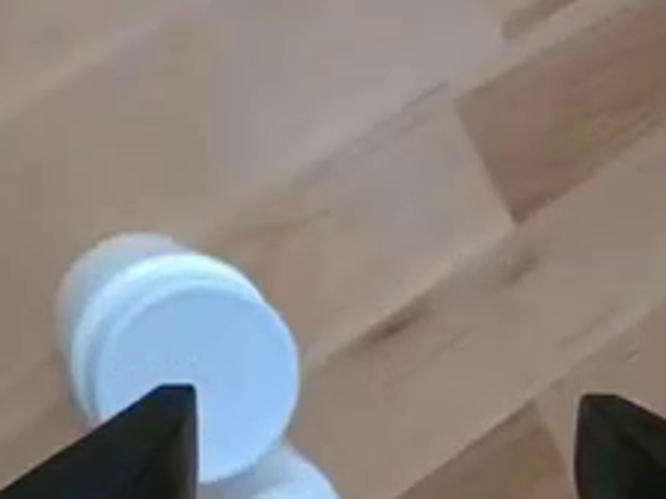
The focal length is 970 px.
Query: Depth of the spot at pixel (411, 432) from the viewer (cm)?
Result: approximately 25.5 centimetres
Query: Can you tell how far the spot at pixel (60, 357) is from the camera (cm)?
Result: approximately 22.3 centimetres
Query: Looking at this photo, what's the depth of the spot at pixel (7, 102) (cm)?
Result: approximately 21.4 centimetres
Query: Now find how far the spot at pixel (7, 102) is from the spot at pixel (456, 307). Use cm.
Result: approximately 12.3 centimetres
